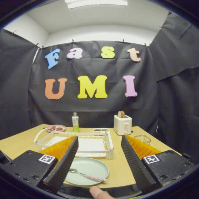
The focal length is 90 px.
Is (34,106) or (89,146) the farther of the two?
(34,106)

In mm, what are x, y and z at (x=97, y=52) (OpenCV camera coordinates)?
(-28, -786, 1128)

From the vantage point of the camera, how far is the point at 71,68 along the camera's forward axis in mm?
1101

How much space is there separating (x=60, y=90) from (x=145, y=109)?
113.0 cm

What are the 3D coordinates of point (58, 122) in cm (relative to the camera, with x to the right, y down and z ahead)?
(-53.6, 34.3, 104.0)

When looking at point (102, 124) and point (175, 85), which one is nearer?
point (175, 85)

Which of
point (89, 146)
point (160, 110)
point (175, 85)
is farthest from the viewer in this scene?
point (160, 110)

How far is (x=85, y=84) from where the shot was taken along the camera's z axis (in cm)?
109.2

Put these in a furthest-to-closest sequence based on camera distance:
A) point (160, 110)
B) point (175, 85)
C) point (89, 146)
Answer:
point (160, 110) → point (175, 85) → point (89, 146)

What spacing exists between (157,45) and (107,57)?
0.79 m

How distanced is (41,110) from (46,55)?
1.00 metres

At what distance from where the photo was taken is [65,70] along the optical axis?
1096 millimetres

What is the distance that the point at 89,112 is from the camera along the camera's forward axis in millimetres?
1058

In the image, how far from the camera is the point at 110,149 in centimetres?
35.9

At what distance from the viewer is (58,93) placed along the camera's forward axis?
1.07 metres

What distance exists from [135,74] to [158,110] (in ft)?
2.13

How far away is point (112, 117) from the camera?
105.6 cm

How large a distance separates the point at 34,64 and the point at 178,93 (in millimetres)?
1949

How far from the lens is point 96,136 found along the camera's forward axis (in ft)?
2.14

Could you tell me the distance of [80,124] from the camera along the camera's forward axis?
3.427 ft

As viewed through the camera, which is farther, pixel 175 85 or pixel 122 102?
pixel 122 102

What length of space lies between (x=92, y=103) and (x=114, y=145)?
66.6 centimetres

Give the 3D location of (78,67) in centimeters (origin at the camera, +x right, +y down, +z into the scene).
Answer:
(-28.3, -49.5, 110.5)
